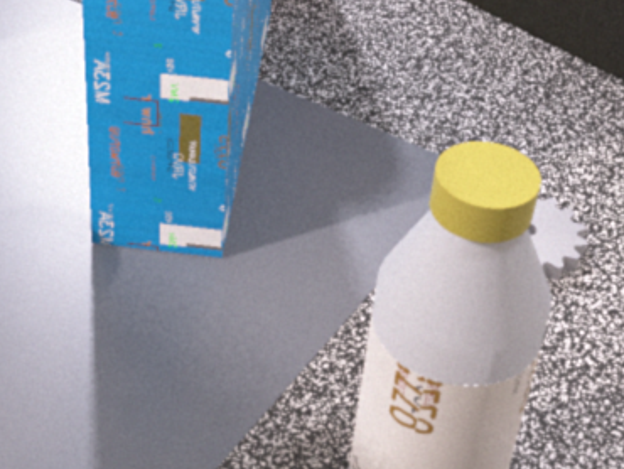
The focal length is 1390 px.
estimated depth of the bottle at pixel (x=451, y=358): 16 in.
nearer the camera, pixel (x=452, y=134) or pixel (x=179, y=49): Pixel (x=179, y=49).
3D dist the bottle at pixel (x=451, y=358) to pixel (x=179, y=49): 7 in.
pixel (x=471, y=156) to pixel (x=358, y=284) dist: 7 in.
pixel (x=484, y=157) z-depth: 16 in.
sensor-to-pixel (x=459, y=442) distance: 17 in.
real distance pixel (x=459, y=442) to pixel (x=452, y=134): 10 in.
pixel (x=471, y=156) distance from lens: 16 in.
